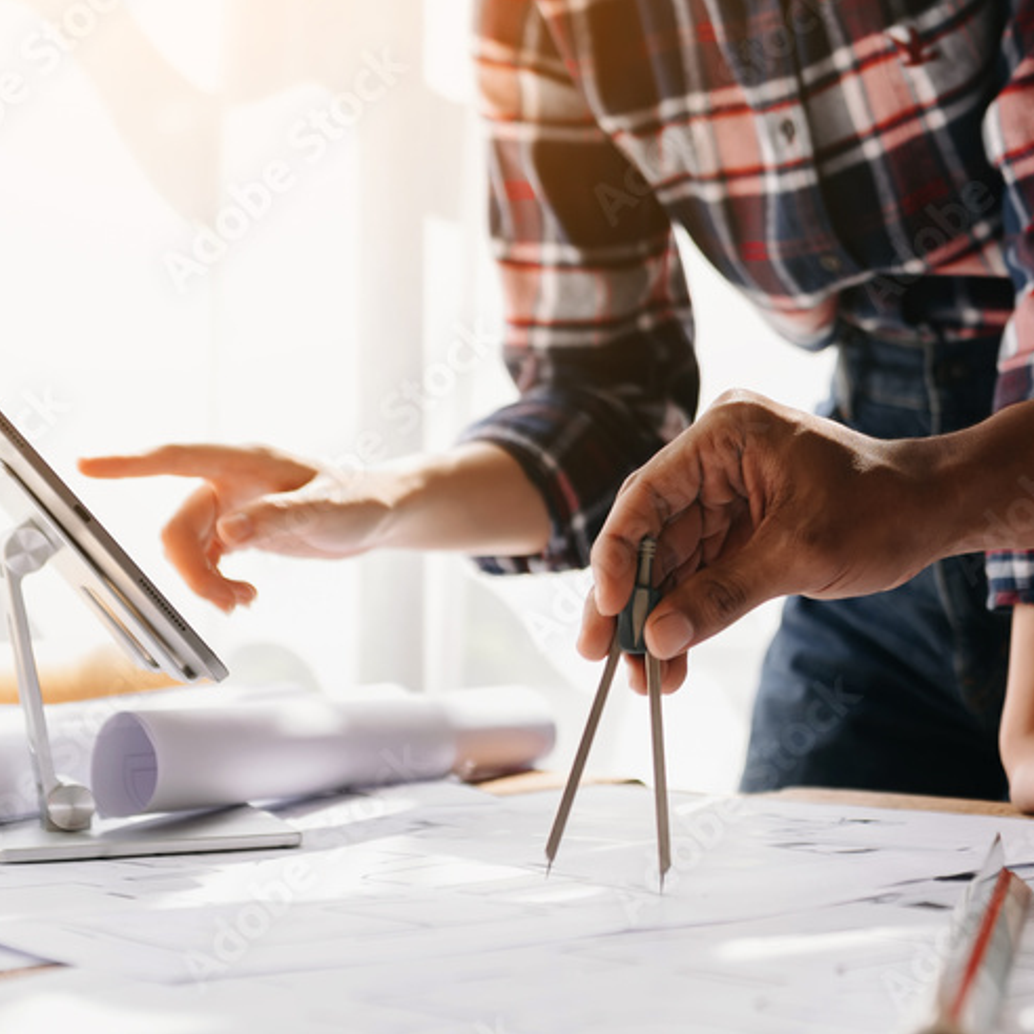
Which is the more distant of the surface at [476, 515] and the tablet on stand near [106, 600]?
[1] the tablet on stand near [106, 600]
[2] the surface at [476, 515]
2

How far is the drafting compass near [656, 711] from me, looking through this camera?
[1] 40 cm
[2] 176 cm
[3] 108 cm
[4] 66 cm
3

How far is the metal tablet stand near [72, 797] from the tablet on stand near [106, 600]?
[1] 13 cm
[2] 25 cm
[3] 9 cm
[4] 18 cm
3

Can you see whether the surface at [896, 362] or the metal tablet stand near [72, 797] is farther from the camera?
[1] the surface at [896, 362]
[2] the metal tablet stand near [72, 797]
1

